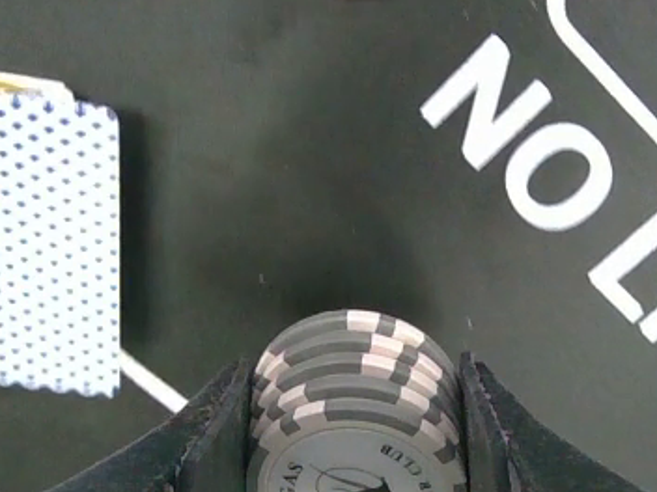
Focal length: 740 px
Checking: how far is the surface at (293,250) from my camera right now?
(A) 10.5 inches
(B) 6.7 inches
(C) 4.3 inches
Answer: (B)
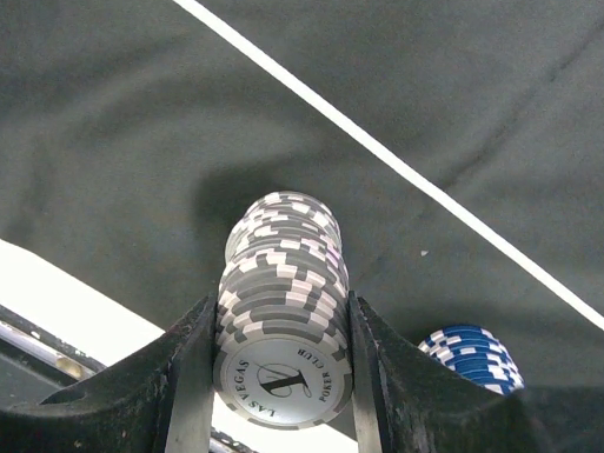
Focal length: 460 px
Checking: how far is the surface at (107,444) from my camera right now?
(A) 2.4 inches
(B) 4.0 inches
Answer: (A)
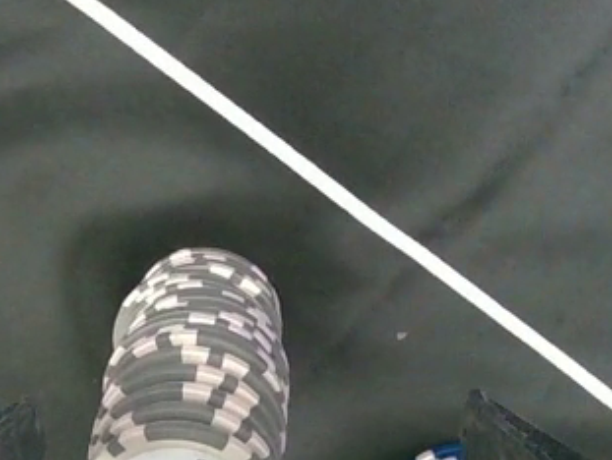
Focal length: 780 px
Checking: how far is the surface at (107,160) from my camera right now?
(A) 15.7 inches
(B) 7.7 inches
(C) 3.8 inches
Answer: (B)
